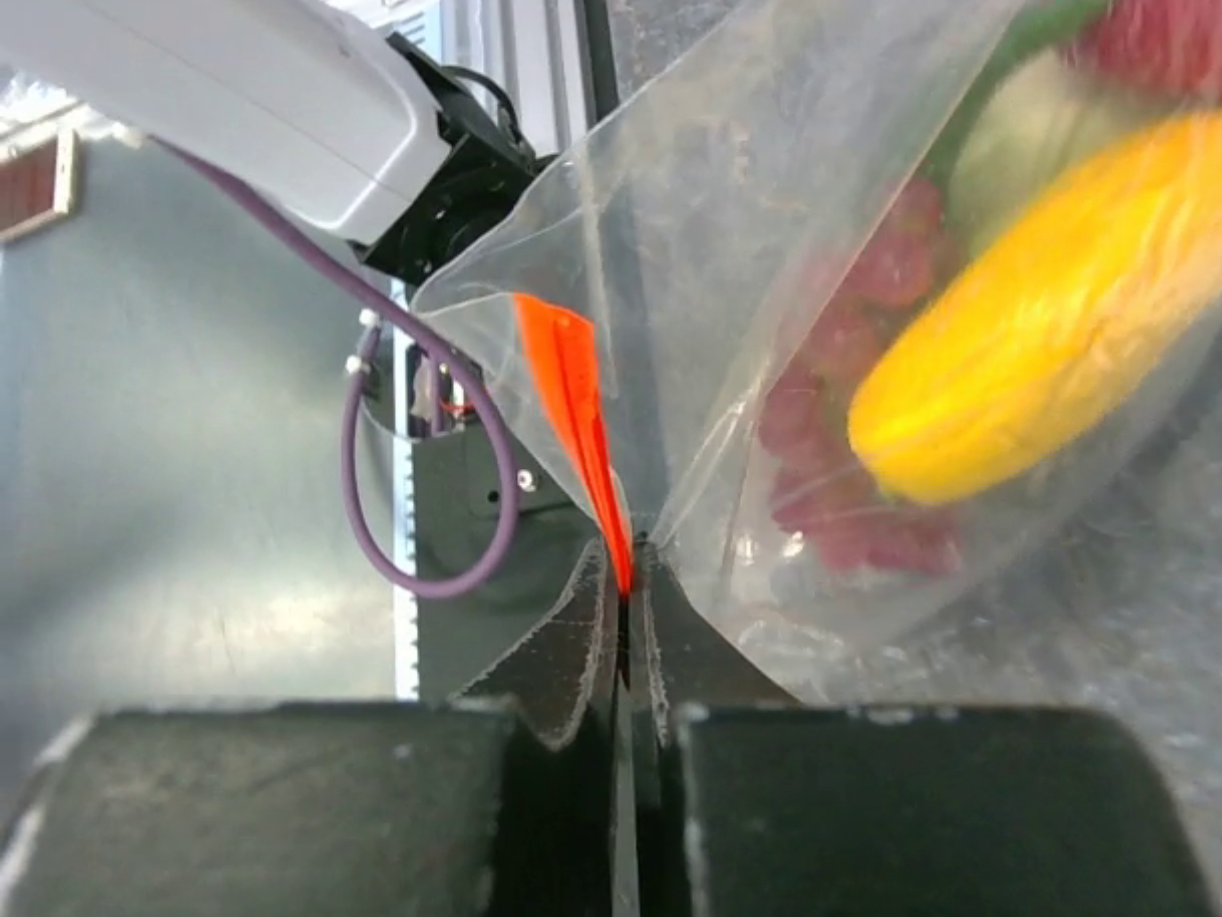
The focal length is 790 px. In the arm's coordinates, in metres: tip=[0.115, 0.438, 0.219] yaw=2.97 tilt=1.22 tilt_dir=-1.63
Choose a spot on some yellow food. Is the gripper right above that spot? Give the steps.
Yellow food: at (1068, 312)
Going straight down, the gripper lands at: (776, 652)
Offset right in the image ≈ 0.096 m
Offset up in the image ≈ 0.063 m
Image right, in the arm's axes = (cos(yaw), sin(yaw)) = (cos(2.97), sin(2.97)) = (-0.985, 0.171)
Image up, in the arm's axes = (-sin(yaw), cos(yaw)) = (-0.171, -0.985)
Move = offset right × image right + offset up × image up = 0.096 × (-0.985, 0.171) + 0.063 × (-0.171, -0.985) = (-0.105, -0.046) m
Target = tip + move = (0.115, 0.438) + (-0.105, -0.046) = (0.010, 0.392) m
Distance to move = √((-0.105)² + (-0.046)²) = 0.115 m
Lined up (within 0.02 m)? 0.115 ≥ 0.02, so no
